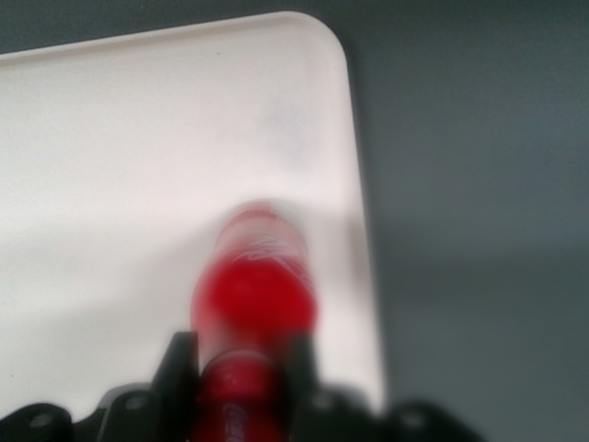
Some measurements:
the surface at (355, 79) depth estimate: 301 mm.
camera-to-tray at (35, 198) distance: 314 mm.
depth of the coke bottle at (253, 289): 183 mm.
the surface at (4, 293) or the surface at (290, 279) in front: The surface at (290, 279).
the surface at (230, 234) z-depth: 249 mm.
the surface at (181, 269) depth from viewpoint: 323 mm.
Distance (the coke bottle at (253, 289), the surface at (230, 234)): 69 mm.
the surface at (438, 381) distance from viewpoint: 338 mm.
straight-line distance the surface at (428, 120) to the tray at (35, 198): 246 mm.
